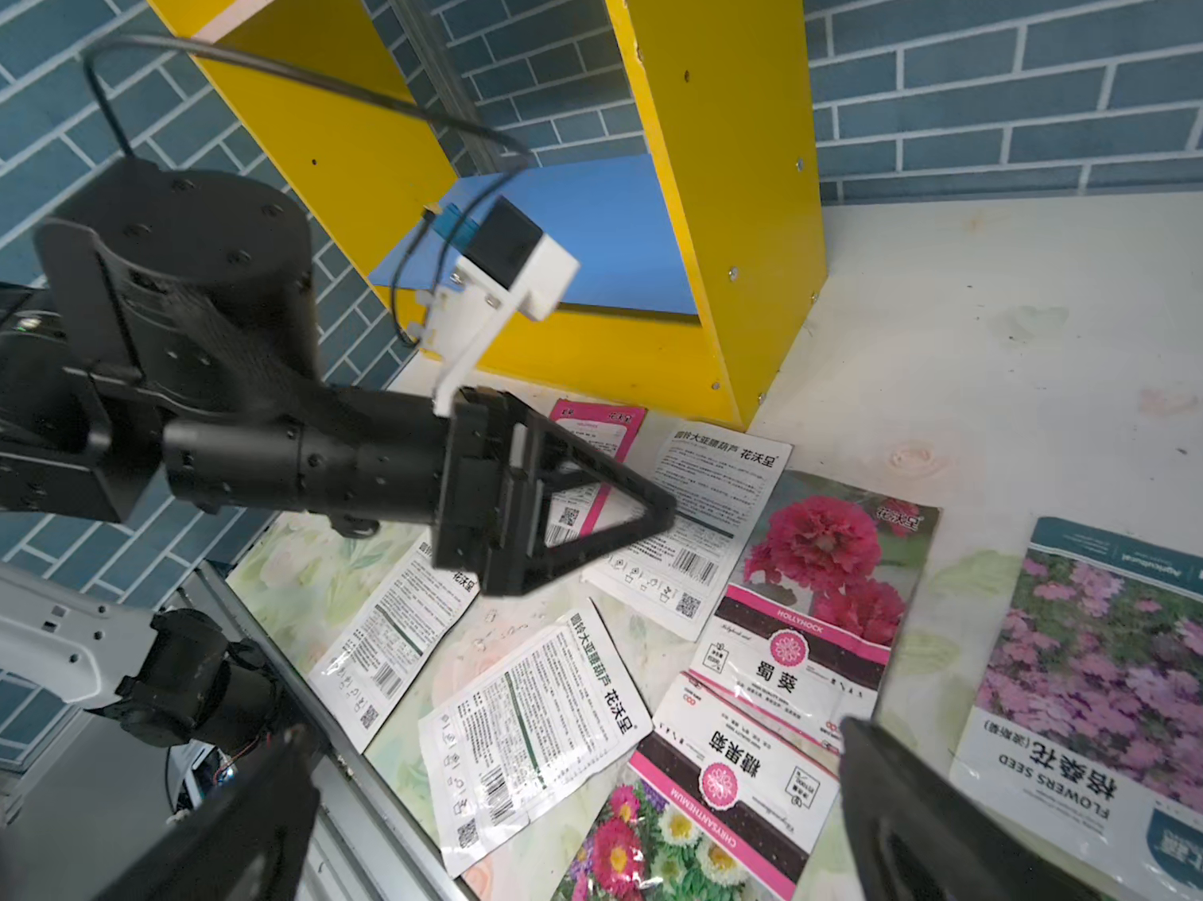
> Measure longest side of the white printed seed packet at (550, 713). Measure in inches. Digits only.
6.9
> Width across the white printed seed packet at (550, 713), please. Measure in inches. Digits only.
4.5
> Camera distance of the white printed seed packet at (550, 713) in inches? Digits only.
16.1
